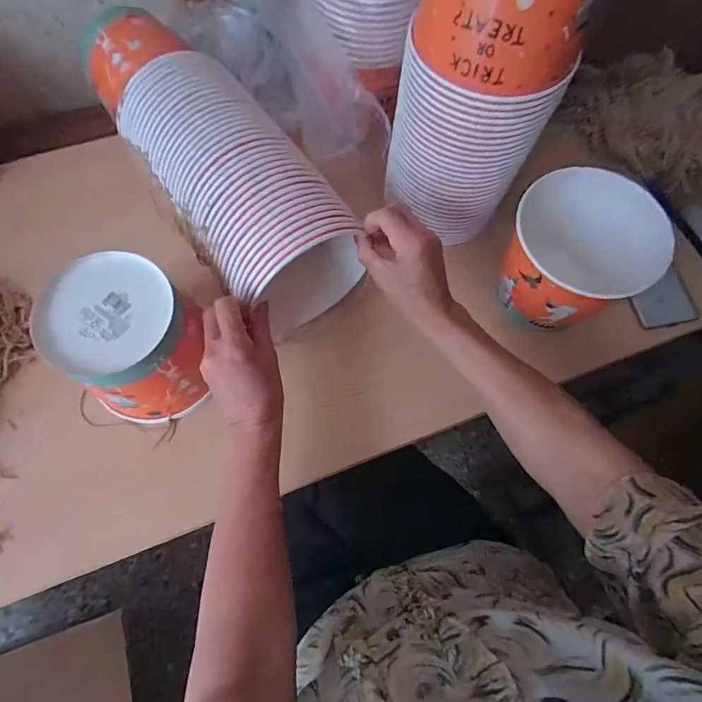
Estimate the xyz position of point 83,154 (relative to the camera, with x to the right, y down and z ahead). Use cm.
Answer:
(-43.8, -32.2, 68.8)

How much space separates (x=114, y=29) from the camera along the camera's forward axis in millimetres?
502

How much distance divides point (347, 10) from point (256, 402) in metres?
0.432

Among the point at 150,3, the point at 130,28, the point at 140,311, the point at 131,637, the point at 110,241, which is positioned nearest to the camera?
the point at 140,311

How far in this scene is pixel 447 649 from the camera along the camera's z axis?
12.01 inches

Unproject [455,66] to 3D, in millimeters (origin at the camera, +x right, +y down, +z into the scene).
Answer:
(92, -250, 370)

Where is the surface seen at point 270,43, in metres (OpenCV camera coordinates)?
(-0.117, -0.446, 0.610)

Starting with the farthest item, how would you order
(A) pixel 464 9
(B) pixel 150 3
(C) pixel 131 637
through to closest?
1. (C) pixel 131 637
2. (B) pixel 150 3
3. (A) pixel 464 9

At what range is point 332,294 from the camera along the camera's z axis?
52.2cm

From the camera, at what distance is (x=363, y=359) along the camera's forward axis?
506 mm

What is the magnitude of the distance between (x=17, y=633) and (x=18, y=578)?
0.750 metres

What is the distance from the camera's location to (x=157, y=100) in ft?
1.461

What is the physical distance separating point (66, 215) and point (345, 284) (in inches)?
20.04

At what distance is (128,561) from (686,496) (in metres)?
1.081

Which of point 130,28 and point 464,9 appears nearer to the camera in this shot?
point 464,9

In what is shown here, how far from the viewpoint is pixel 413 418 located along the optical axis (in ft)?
1.599

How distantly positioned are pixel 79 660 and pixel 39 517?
0.977 ft

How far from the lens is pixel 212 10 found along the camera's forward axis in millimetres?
584

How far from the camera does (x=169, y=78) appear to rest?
44.6 cm

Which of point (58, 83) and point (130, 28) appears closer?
point (130, 28)

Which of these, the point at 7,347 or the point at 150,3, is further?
the point at 150,3

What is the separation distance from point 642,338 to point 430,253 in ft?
1.206

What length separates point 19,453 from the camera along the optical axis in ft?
1.591
